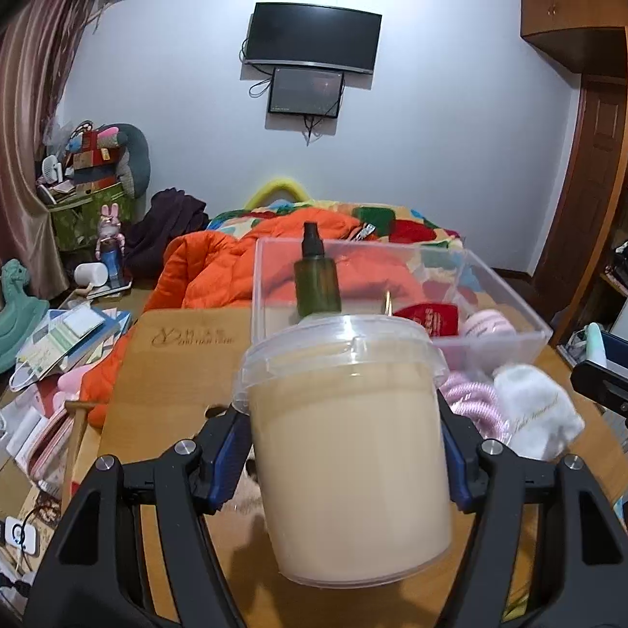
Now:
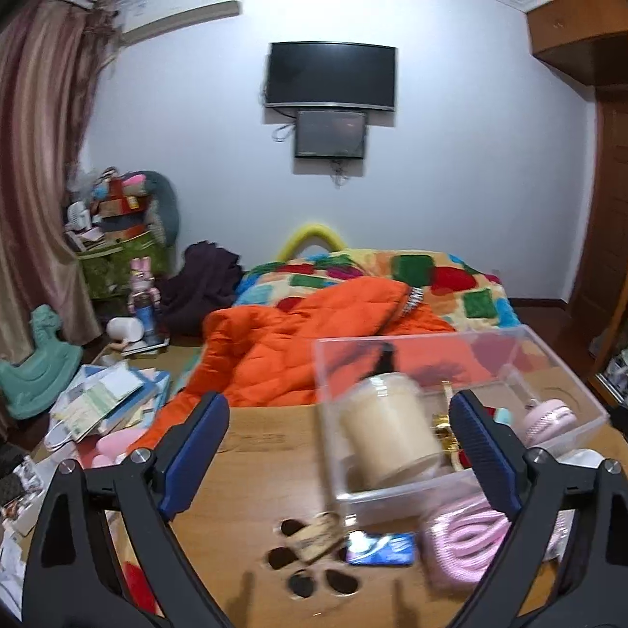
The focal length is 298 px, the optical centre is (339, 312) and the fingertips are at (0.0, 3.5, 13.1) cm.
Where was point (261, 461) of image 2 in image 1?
[199, 352]
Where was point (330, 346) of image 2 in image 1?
[269, 247]
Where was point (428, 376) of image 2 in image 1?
[370, 291]
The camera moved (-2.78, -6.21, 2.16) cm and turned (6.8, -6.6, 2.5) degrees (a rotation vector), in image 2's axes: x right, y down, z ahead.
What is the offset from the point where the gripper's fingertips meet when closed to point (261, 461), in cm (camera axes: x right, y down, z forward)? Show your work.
In image 1: (199, 352)
Lens distortion: too large to triangulate
Depth ≈ 23.5 cm
Right of the camera ≈ -7.0 cm
Down from the camera ≈ 13.4 cm
Offset = (right, down, depth) - fingertips = (-7.0, 13.4, 23.5) - (0.0, 3.5, 13.1) = (-7.0, 9.9, 10.4) cm
Between the fingers? no
